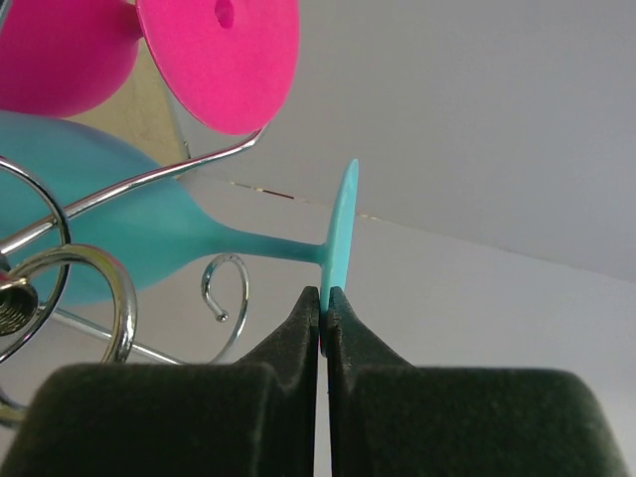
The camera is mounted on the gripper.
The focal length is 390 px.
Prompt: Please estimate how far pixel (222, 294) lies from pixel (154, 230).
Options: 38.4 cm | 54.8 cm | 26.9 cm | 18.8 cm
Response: 38.4 cm

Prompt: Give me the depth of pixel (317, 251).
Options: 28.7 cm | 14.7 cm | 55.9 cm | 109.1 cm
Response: 14.7 cm

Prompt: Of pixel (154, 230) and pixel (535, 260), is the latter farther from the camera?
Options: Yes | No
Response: Yes

